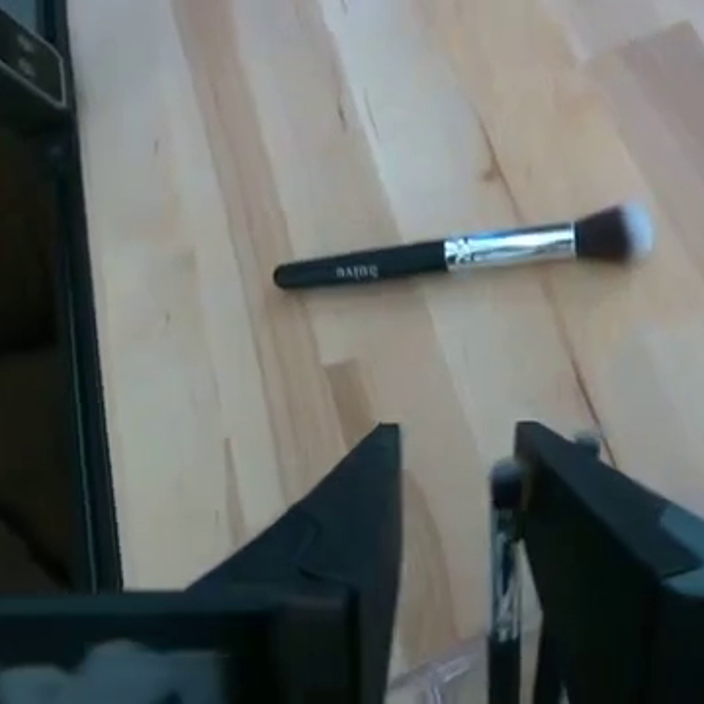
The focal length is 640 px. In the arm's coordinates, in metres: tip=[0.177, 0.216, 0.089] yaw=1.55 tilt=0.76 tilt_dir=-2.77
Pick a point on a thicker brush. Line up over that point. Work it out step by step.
Thicker brush: at (611, 235)
Where the gripper would land: (555, 507)
Error right in the picture ≈ 0.026 m
Error up in the picture ≈ 0.088 m
Picture right, in the arm's axes = (cos(yaw), sin(yaw)) = (cos(1.55), sin(1.55)) = (0.021, 1.000)
Picture up, in the arm's axes = (-sin(yaw), cos(yaw)) = (-1.000, 0.021)
Move = error right × picture right + error up × picture up = 0.026 × (0.021, 1.000) + 0.088 × (-1.000, 0.021) = (-0.087, 0.028) m
Goal = tip + move = (0.177, 0.216) + (-0.087, 0.028) = (0.090, 0.244) m
Distance to move = √((-0.087)² + 0.028²) = 0.091 m
Lined up before moving (within 0.02 m)? 0.091 ≥ 0.02, so no
